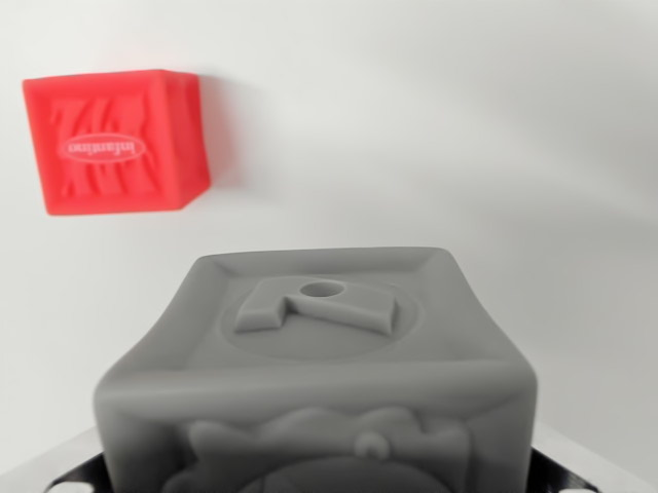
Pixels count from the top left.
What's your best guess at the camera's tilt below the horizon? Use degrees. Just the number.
74
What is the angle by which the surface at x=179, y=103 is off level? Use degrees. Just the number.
90
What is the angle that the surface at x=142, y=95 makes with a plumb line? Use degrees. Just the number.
87
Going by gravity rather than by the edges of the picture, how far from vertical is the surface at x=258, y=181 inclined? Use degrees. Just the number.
90
